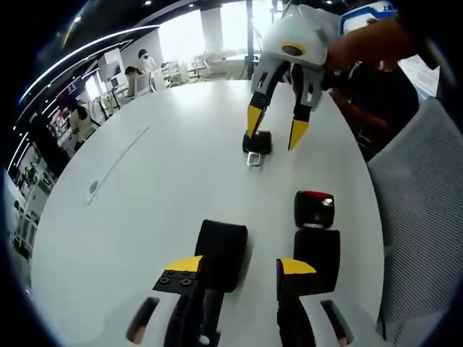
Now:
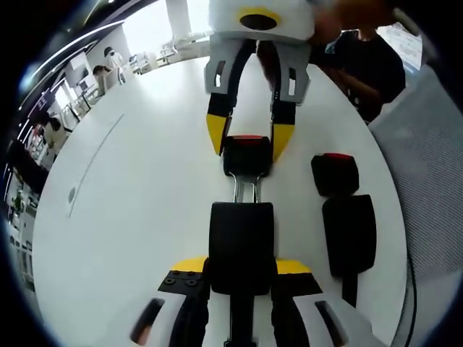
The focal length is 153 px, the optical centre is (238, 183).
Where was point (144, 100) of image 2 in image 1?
[171, 115]
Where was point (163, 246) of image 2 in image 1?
[164, 241]
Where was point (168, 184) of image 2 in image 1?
[178, 195]
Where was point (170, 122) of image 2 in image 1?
[189, 143]
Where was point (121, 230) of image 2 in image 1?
[133, 222]
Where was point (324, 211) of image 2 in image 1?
[296, 238]
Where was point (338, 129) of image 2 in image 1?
[335, 167]
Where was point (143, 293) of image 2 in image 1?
[139, 272]
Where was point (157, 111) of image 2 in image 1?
[180, 130]
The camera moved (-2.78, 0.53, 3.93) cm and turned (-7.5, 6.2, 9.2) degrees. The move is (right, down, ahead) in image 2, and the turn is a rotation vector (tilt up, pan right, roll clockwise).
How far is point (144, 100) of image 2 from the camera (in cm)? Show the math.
Same point in image 1: (171, 115)
Lens distortion: too large to triangulate
Depth by eye: about 29.8 cm
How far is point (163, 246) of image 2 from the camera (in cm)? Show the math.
Same point in image 1: (164, 241)
Lens distortion: too large to triangulate
Depth by eye: about 12.6 cm
